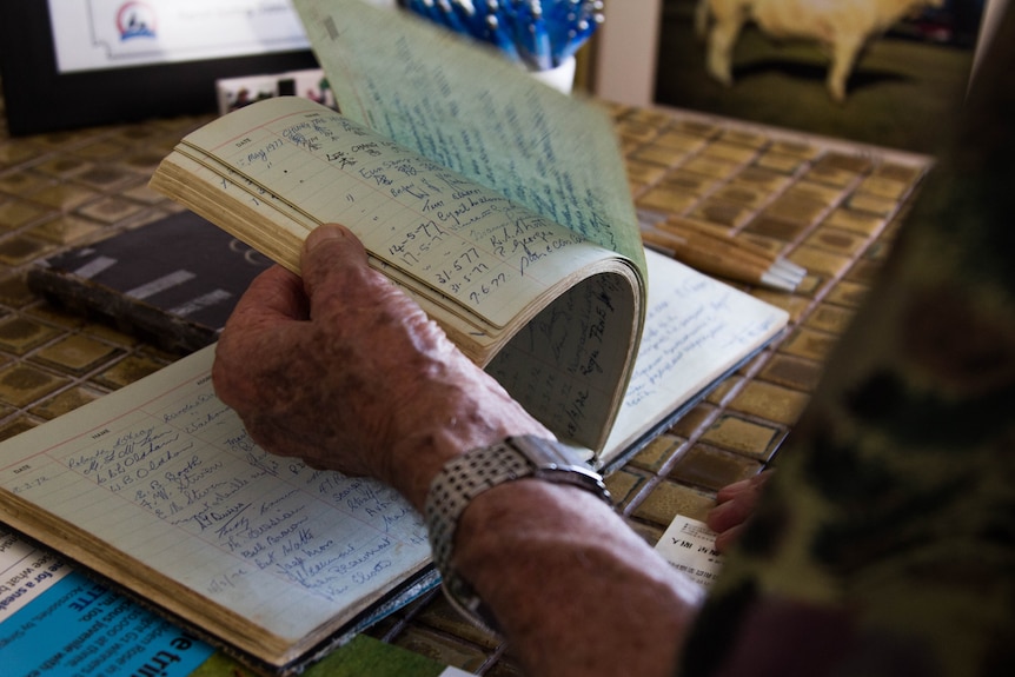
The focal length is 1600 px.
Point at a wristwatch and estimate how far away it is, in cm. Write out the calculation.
Pixel: (481, 480)
Edges: (436, 568), (549, 440)
Span in pixels = √((549 − 436)² + (568 − 440)²) = 171 px
True span ≈ 6.9 cm
Distance from the camera = focal length × true span ÷ span in pixels = 1600 × 6.9 ÷ 171 = 64.6 cm
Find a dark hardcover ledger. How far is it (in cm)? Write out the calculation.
Pixel: (154, 280)
Edges: (30, 285), (270, 264)
Span in pixels = √((270 − 30)² + (285 − 264)²) = 241 px
True span ≈ 14.3 cm
Distance from the camera = focal length × true span ÷ span in pixels = 1600 × 14.3 ÷ 241 = 94.9 cm
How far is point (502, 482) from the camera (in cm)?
64.4
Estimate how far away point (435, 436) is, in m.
0.66
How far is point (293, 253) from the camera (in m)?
0.76
